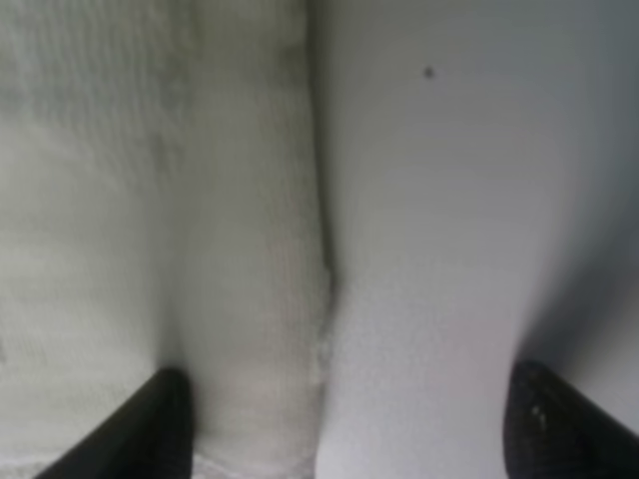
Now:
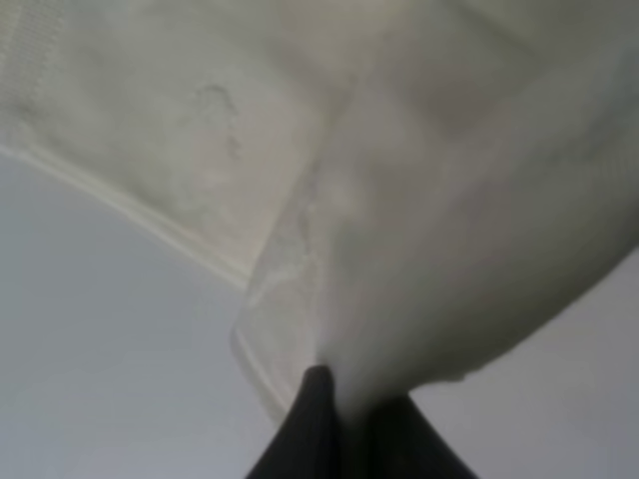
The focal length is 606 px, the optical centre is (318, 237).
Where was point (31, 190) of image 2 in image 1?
out of view
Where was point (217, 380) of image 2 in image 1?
out of view
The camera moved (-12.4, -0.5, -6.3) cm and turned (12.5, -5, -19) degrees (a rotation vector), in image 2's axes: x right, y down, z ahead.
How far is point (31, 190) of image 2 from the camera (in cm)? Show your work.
In image 1: out of view, so can't triangulate
Depth ≈ 22.0 cm
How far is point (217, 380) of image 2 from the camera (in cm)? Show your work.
In image 1: out of view, so can't triangulate
Depth ≈ 21.6 cm
